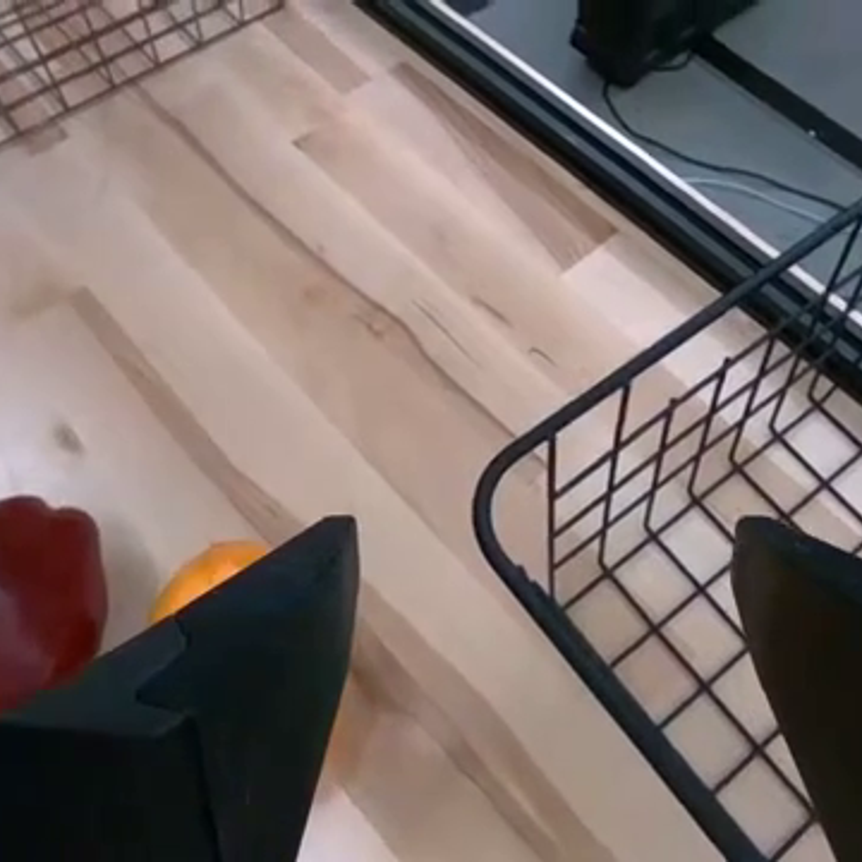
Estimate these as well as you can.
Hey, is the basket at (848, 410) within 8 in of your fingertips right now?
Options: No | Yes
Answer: No
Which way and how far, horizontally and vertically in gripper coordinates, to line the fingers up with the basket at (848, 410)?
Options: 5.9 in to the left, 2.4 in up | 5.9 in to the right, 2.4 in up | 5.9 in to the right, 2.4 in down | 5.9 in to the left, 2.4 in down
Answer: 5.9 in to the right, 2.4 in down
